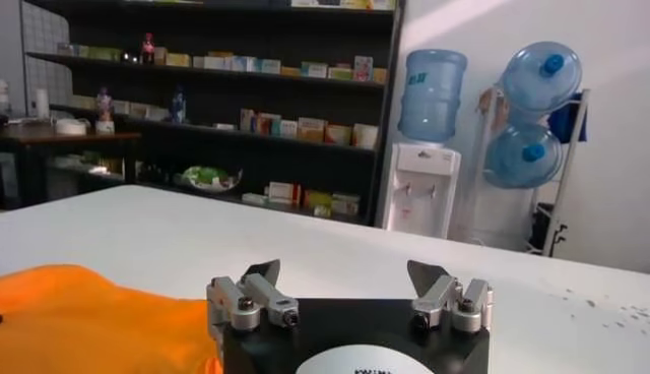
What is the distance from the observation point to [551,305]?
41.6 centimetres

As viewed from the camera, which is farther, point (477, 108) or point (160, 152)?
point (160, 152)

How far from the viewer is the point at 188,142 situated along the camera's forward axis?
2.105 meters

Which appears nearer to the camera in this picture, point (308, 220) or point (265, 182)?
point (308, 220)

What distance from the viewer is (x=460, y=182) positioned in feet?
5.565

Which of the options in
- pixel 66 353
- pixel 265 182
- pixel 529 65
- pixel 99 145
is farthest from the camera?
pixel 99 145

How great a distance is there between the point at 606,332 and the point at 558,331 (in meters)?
0.061

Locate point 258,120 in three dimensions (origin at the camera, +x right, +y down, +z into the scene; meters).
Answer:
(-0.402, -0.398, 1.916)

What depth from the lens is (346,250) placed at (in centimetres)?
52.0

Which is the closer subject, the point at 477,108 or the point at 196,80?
the point at 477,108

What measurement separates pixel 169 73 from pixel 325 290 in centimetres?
207.5

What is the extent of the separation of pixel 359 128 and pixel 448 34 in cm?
65.1

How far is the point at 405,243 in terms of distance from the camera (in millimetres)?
566

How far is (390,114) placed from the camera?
174.9 centimetres

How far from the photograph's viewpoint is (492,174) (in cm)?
144.7

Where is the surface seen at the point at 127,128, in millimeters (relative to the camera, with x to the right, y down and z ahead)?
(-1235, -378, 2047)

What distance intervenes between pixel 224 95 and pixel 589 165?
1985 millimetres

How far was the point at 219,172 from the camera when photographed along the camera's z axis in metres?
1.986

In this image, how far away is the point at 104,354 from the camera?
25.9 cm

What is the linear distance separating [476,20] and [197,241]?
171.3cm

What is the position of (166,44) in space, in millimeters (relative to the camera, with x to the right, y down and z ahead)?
(-996, -892, 2040)

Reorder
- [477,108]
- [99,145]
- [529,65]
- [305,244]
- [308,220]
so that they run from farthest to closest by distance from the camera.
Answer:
1. [99,145]
2. [477,108]
3. [529,65]
4. [308,220]
5. [305,244]

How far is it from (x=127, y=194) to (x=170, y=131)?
159.2cm
